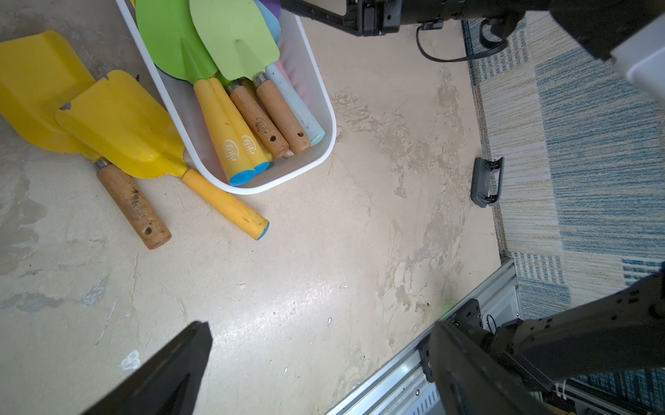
**If the wooden handle at (121, 186) tows the yellow shovel handle at (229, 206) behind it, which way is the pair heading in the image, left or right?**
Left.

**To increase the gap between the wooden handle at (121, 186) and the yellow shovel handle at (229, 206) by moving only the wooden handle at (121, 186), do I sweep it left or right in the image?**
Left.

